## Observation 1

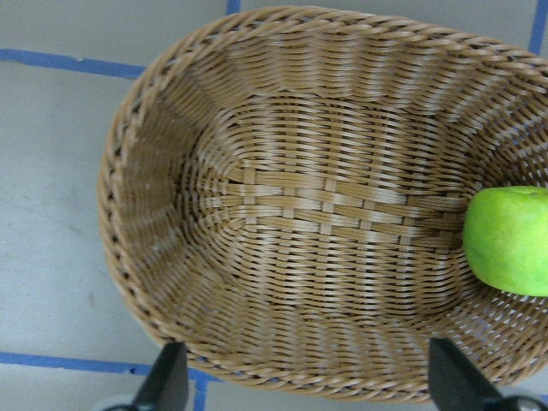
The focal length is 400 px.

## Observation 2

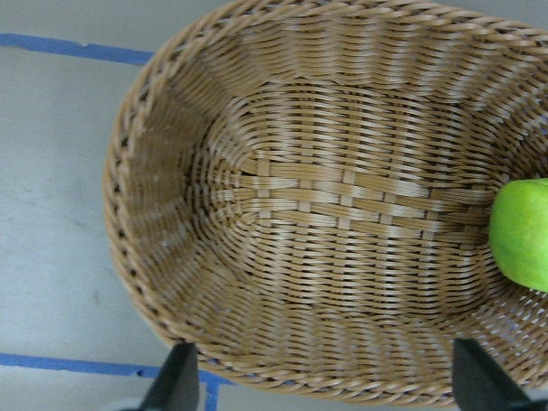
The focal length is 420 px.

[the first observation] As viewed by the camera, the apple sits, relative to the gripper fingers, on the right.
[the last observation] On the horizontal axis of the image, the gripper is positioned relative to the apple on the left.
